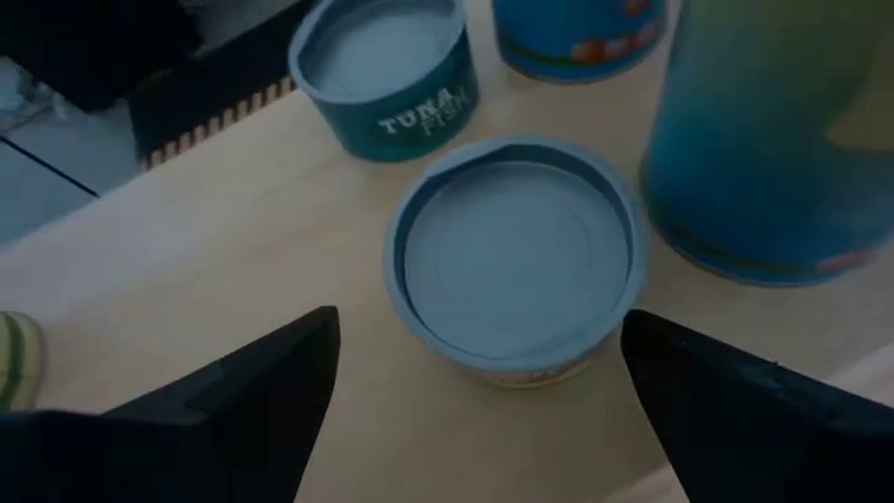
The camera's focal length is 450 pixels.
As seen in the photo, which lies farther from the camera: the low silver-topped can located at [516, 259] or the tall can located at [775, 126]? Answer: low silver-topped can
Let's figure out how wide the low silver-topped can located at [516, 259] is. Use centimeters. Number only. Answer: 6.2
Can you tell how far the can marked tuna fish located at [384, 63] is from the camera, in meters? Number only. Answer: 0.159
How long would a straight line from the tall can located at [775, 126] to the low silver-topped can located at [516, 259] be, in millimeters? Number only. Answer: 58
